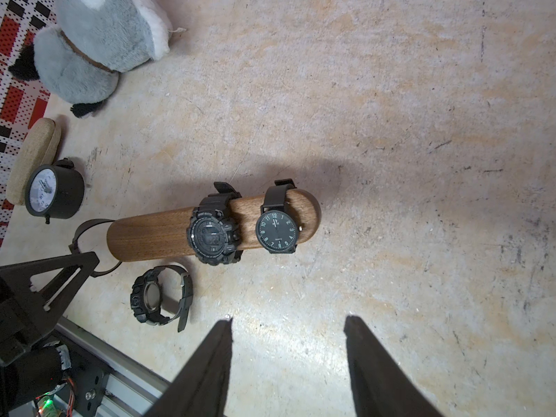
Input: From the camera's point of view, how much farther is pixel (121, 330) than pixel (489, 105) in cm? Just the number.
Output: 12.1
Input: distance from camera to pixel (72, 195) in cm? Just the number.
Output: 41.8
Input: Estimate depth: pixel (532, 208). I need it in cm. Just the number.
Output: 22.6
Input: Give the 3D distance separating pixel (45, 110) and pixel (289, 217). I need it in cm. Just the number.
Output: 61.8
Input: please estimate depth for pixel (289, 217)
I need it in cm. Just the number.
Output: 20.7
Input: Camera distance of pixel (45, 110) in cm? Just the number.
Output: 50.7
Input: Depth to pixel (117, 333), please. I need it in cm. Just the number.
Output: 37.2
